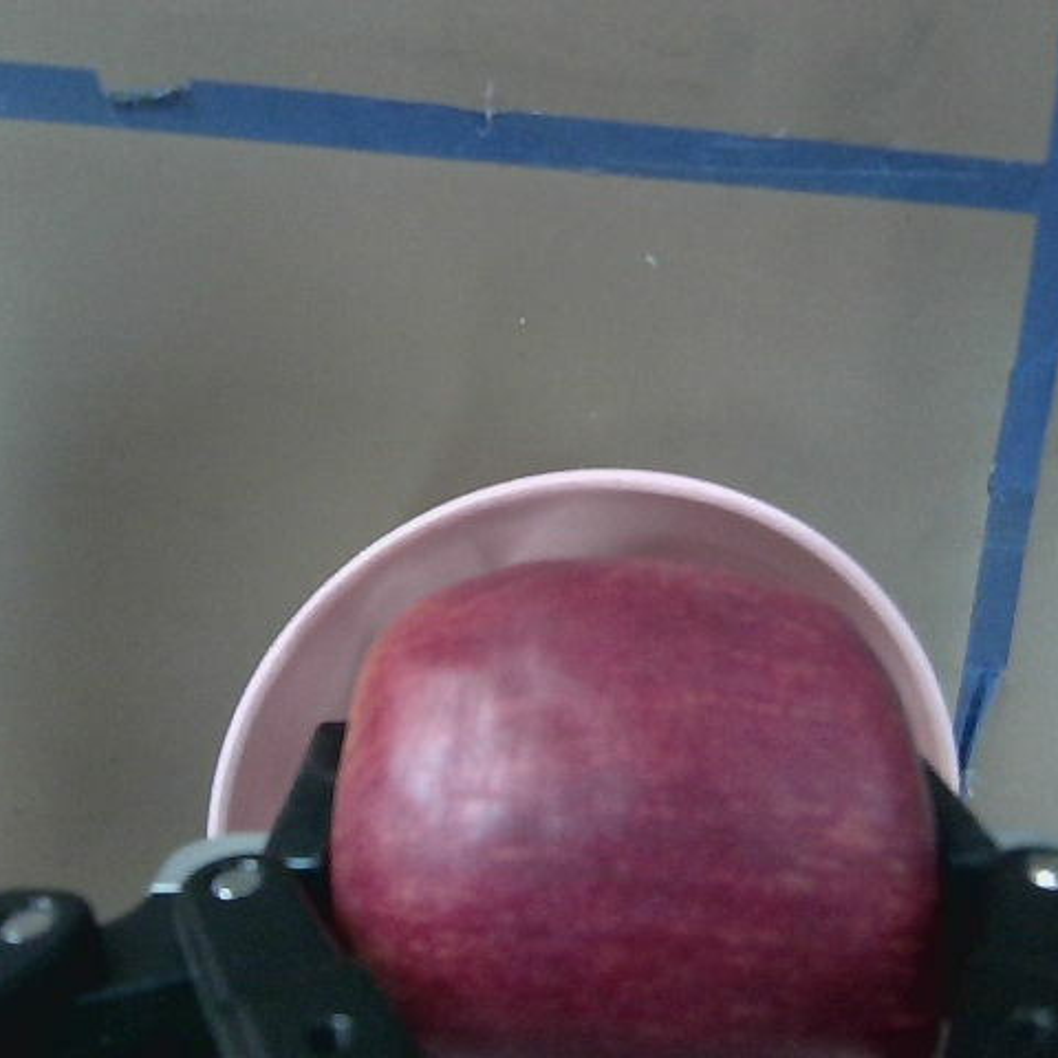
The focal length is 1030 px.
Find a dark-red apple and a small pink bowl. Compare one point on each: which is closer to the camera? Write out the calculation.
Dark-red apple: pixel (631, 832), depth ≈ 10.7 cm
Small pink bowl: pixel (571, 512), depth ≈ 18.1 cm
Depths: 10.7 < 18.1
Closer to the camera: dark-red apple
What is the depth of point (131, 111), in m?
0.191
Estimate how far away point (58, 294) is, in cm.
19.5
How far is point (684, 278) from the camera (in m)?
0.206
